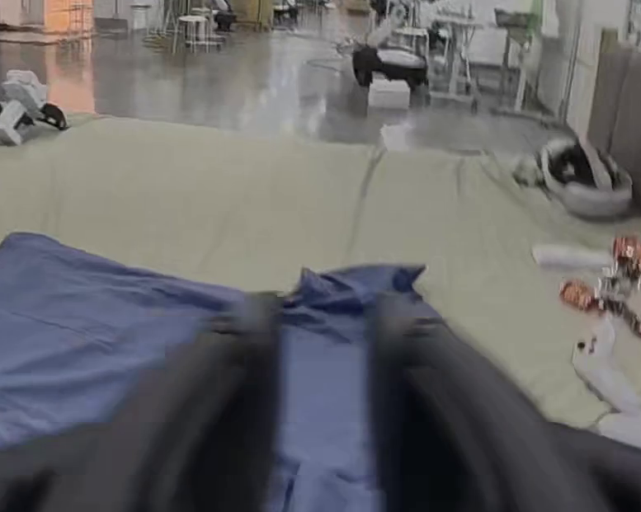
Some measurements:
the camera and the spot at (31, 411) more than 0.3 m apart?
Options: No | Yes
Yes
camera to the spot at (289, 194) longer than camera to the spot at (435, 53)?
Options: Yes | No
No
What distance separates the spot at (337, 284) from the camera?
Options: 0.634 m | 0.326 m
0.634 m
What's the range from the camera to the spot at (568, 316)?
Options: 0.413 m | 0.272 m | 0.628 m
0.628 m
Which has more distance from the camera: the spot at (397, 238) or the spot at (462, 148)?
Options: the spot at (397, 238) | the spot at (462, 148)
the spot at (462, 148)
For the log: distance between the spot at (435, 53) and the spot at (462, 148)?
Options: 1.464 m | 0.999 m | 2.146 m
2.146 m
